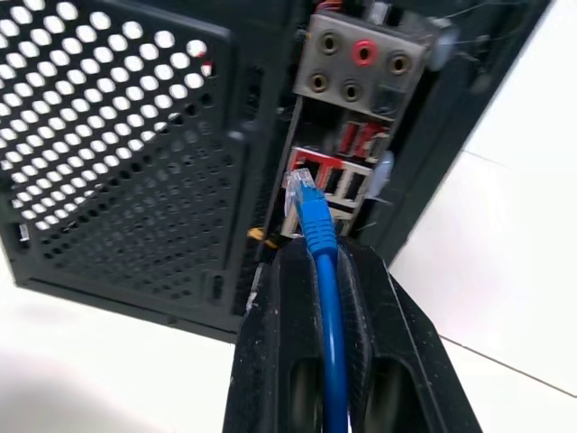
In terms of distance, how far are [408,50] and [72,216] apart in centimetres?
15.7

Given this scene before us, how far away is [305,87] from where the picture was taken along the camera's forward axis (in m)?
0.120

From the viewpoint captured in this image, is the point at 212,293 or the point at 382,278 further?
the point at 212,293

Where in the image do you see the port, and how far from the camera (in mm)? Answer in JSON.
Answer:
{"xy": [333, 183], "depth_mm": 141}

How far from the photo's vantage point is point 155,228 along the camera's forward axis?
16.5 cm

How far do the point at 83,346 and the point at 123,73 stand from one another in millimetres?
146

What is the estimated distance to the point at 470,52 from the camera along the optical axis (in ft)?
0.357

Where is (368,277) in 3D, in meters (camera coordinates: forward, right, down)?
(0.070, 0.016, 0.012)

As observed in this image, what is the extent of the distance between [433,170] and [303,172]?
51 mm

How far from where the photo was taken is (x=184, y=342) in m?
0.206

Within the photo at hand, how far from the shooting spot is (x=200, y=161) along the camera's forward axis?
0.461 feet

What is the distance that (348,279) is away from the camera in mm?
71

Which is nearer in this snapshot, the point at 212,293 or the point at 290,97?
the point at 290,97

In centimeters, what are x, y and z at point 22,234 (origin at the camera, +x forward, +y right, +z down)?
(17.6, -13.1, 0.8)

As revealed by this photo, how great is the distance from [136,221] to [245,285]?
0.203 ft

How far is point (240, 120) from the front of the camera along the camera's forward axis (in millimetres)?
129

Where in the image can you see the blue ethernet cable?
(321,271)

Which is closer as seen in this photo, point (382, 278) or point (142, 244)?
point (382, 278)

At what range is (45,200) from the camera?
161 mm
